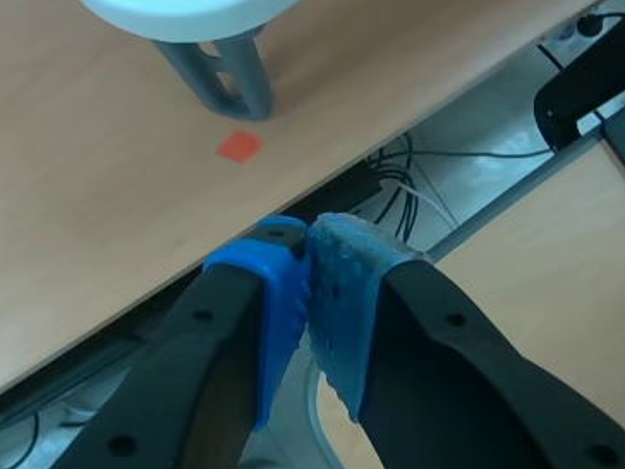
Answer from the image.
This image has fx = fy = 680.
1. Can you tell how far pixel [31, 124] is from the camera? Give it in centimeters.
Looks like 44.8 centimeters.
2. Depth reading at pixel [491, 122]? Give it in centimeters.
106.9 centimeters from the camera.
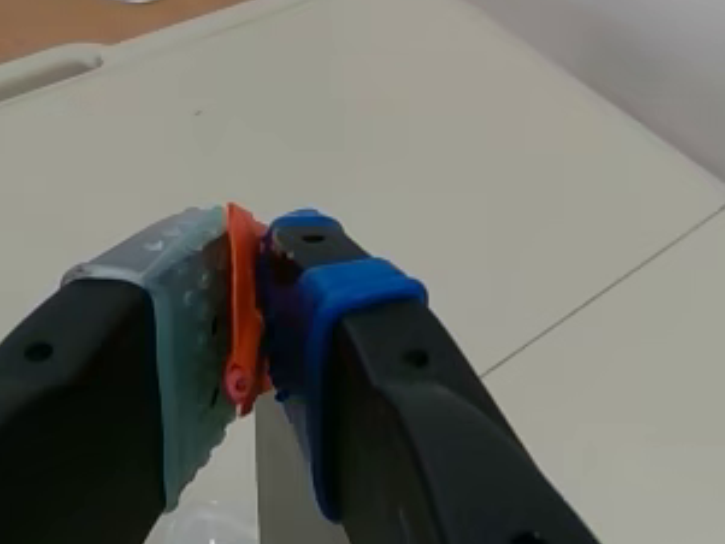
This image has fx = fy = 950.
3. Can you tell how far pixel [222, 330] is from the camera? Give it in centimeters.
Looks like 12.3 centimeters.
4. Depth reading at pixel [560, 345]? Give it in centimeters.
40.2 centimeters from the camera.
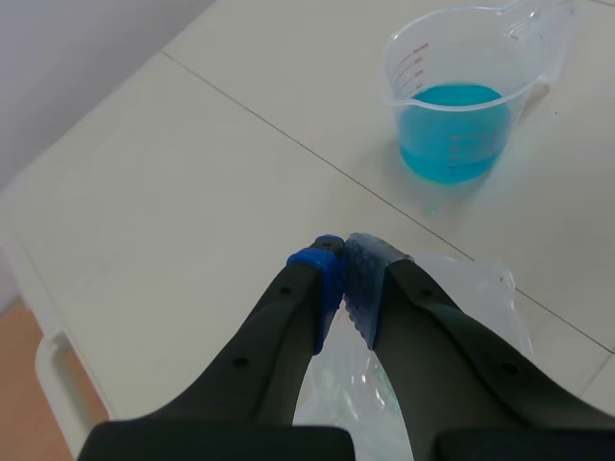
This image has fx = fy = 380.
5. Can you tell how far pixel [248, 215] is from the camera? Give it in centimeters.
Looks like 31.8 centimeters.
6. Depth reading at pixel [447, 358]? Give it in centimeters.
6.8 centimeters from the camera.
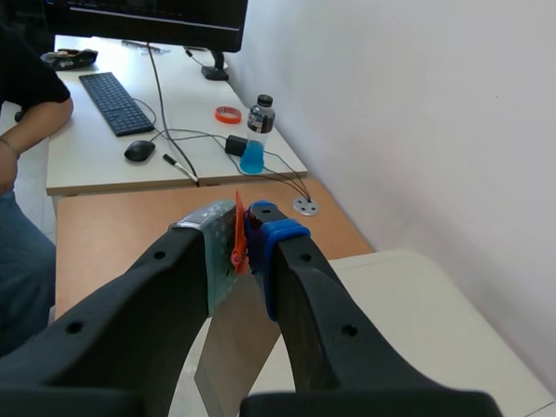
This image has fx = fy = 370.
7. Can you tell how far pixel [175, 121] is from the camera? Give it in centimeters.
Looks like 116.7 centimeters.
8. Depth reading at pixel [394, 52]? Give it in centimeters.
78.2 centimeters from the camera.
